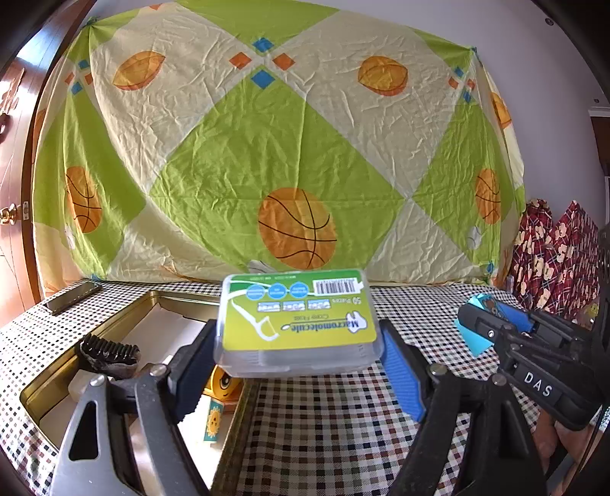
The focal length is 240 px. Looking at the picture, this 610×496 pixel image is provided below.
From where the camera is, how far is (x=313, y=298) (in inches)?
4.37

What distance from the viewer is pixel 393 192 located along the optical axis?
0.45 metres

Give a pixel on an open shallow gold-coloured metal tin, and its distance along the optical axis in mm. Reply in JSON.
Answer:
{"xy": [126, 317], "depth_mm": 246}

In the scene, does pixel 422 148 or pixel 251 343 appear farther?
pixel 422 148

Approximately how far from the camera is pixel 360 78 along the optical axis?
375mm

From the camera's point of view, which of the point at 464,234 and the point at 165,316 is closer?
the point at 165,316

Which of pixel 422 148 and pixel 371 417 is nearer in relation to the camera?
pixel 371 417

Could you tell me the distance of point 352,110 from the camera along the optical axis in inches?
15.44

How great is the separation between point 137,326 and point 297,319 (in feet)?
0.95

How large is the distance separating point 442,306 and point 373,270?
6.79 inches

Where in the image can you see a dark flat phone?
(73, 298)

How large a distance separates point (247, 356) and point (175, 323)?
271 millimetres

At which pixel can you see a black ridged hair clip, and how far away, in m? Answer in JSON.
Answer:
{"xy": [109, 353], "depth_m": 0.163}

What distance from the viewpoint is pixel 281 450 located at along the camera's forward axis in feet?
0.47

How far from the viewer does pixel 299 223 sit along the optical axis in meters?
0.44

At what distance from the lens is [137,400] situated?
5.2 cm

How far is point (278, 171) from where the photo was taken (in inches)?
15.98

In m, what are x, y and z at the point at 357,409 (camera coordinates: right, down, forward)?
(0.058, 0.146, 0.189)

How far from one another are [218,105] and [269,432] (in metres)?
0.50

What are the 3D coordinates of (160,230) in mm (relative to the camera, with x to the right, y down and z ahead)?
(-289, -64, 424)
